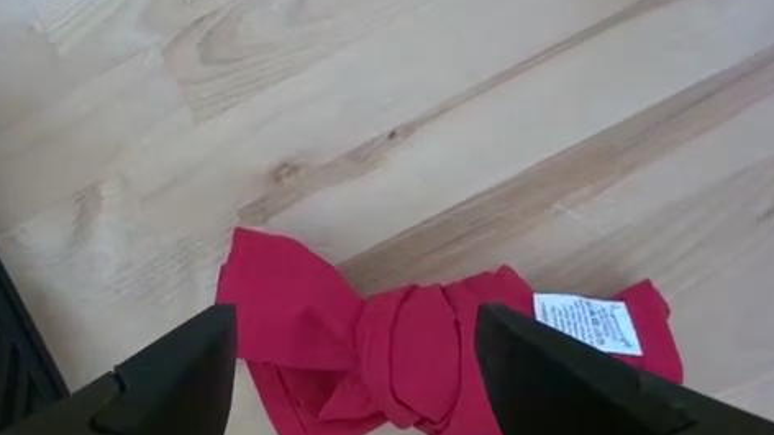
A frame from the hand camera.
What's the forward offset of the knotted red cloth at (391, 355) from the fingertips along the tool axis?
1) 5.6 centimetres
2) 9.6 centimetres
2)
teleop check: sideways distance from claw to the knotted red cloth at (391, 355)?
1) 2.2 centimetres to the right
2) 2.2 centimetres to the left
1)
